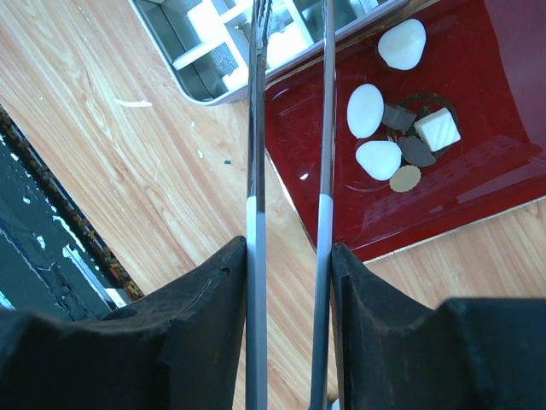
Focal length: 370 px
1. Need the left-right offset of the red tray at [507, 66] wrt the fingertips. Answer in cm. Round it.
16 cm right, approximately.
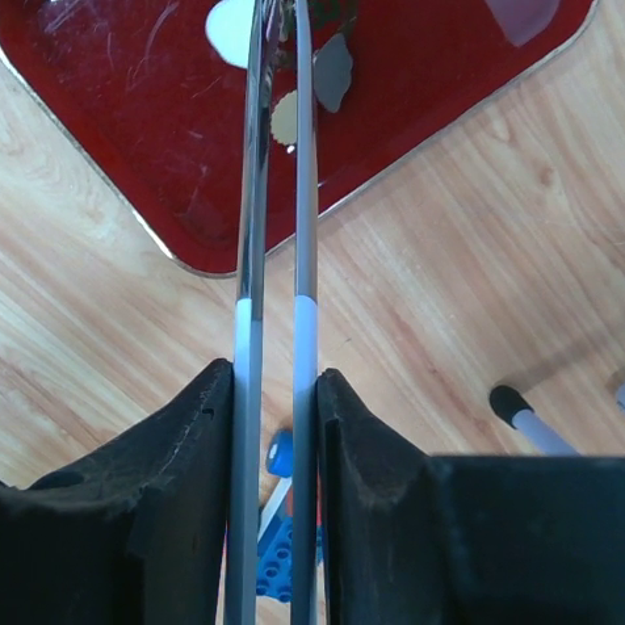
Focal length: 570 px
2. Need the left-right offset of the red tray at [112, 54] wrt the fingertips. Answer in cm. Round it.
8 cm left, approximately.
